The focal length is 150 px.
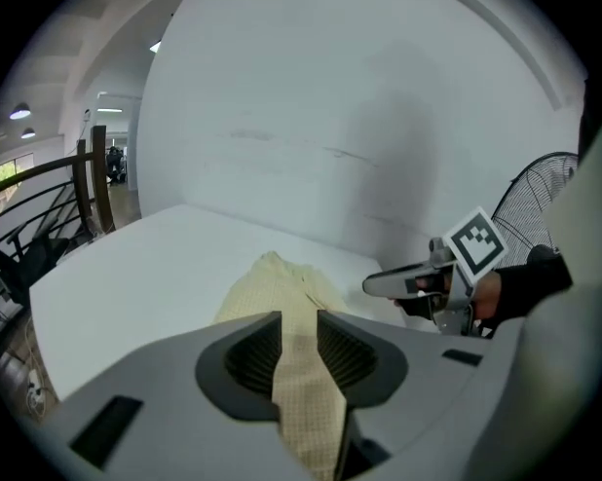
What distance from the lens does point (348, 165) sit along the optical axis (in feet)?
1.26

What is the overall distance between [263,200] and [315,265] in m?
0.27

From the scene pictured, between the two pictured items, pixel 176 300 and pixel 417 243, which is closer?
pixel 176 300

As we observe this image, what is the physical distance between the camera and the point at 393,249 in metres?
0.46

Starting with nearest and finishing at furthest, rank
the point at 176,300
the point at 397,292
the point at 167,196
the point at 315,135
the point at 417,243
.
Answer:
the point at 397,292 < the point at 176,300 < the point at 315,135 < the point at 417,243 < the point at 167,196

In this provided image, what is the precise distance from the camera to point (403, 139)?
1.054 feet

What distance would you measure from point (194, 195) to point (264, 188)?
316mm

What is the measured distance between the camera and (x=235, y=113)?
1.168ft

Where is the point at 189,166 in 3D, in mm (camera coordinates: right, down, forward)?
(-431, -288, 451)

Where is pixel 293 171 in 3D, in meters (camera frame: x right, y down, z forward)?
(-0.021, -0.206, 0.415)

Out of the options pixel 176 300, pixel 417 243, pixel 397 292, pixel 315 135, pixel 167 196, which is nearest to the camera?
pixel 397 292

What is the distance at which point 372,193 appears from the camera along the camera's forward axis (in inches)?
15.88

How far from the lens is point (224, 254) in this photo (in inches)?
13.15

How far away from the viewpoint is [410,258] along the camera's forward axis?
462 millimetres

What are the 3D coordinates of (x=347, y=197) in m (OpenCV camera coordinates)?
(0.139, -0.131, 0.421)

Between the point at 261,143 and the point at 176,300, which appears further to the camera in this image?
the point at 261,143

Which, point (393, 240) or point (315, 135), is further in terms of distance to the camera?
point (393, 240)

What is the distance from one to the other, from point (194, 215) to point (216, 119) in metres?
0.35

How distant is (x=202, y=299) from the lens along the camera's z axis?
0.719ft

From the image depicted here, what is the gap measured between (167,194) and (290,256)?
0.66 meters

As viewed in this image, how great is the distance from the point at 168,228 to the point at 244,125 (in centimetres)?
39.7

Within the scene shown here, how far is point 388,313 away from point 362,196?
32.4 cm

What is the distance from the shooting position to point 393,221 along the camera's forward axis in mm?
425
